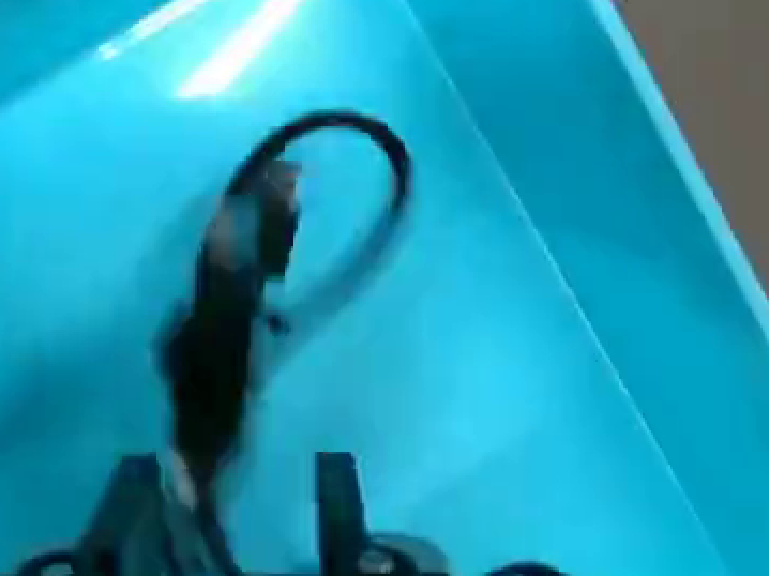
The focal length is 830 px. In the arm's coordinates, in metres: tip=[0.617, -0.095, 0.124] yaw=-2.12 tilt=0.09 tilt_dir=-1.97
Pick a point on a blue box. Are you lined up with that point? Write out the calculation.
Blue box: at (628, 281)
Going straight down, the gripper lands at: (232, 334)
Offset right in the picture ≈ 0.111 m
Offset up in the picture ≈ 0.021 m
Picture right, in the arm's axes = (cos(yaw), sin(yaw)) = (cos(-2.12), sin(-2.12)) = (-0.522, -0.853)
Picture up, in the arm's axes = (-sin(yaw), cos(yaw)) = (0.853, -0.522)
Move = offset right · picture right + offset up · picture up = 0.111 · (-0.522, -0.853) + 0.021 · (0.853, -0.522) = (-0.040, -0.106) m
New position = tip + move = (0.617, -0.095) + (-0.040, -0.106) = (0.577, -0.201) m
Distance to move = √((-0.040)² + (-0.106)²) = 0.113 m
Lined up (within 0.02 m)? 0.113 ≥ 0.02, so no
